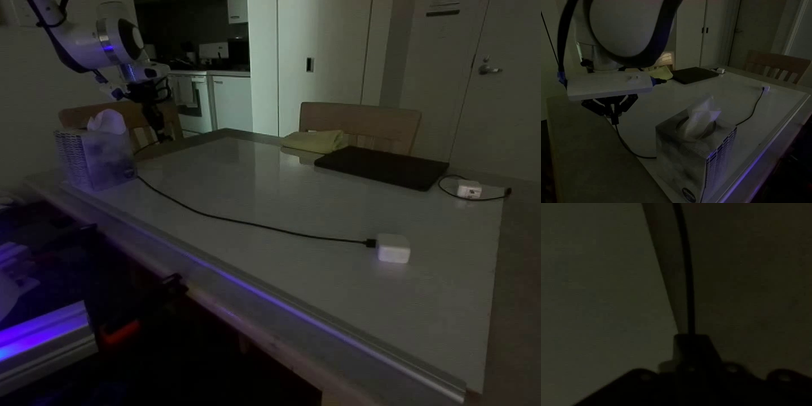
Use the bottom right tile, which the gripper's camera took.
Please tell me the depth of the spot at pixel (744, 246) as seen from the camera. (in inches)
about 8.4 in

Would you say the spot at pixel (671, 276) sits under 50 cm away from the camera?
yep

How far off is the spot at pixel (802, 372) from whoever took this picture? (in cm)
about 27.0 cm

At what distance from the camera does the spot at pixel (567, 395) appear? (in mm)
about 247 mm

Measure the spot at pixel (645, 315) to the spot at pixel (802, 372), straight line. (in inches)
about 5.6 in

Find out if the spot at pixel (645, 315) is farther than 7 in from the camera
yep

